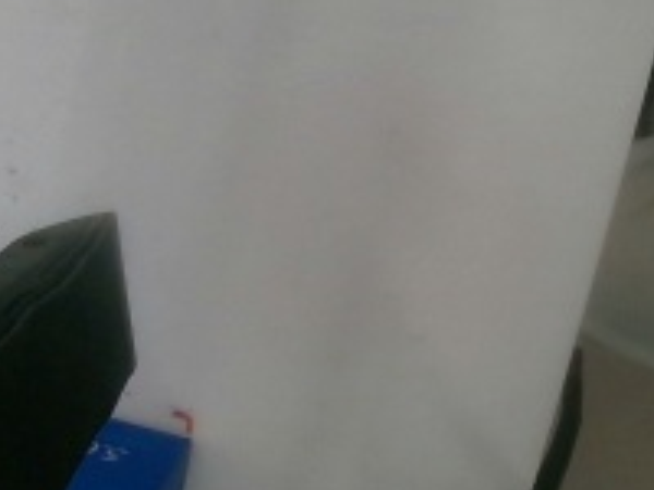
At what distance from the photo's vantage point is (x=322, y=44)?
0.269 m

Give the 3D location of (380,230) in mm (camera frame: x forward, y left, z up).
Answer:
(278, -21, 6)

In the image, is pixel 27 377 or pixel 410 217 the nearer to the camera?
pixel 27 377

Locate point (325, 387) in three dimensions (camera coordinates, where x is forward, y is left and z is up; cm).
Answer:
(29.0, 0.0, -5.7)

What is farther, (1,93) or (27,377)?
(1,93)

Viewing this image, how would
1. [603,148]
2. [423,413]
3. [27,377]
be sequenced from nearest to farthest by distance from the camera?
[27,377] → [603,148] → [423,413]

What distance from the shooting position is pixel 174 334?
293 millimetres

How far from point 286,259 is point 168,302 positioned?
5.1 cm

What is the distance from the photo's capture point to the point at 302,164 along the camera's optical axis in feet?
0.909

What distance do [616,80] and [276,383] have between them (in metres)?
0.179

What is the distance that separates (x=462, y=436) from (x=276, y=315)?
0.090 m

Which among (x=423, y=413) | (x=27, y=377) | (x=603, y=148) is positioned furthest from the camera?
(x=423, y=413)

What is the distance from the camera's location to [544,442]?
286 millimetres

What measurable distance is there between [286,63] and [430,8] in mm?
59

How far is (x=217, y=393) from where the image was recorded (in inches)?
11.61

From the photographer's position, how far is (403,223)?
0.909ft

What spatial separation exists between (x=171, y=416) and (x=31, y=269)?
22.7cm

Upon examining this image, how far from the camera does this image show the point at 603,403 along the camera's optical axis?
3.186 feet

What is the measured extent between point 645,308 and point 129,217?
0.955 ft

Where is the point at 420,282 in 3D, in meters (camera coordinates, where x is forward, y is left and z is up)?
(0.280, -0.037, -0.015)

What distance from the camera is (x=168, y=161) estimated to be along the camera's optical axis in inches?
11.10

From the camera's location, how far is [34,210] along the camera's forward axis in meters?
0.290
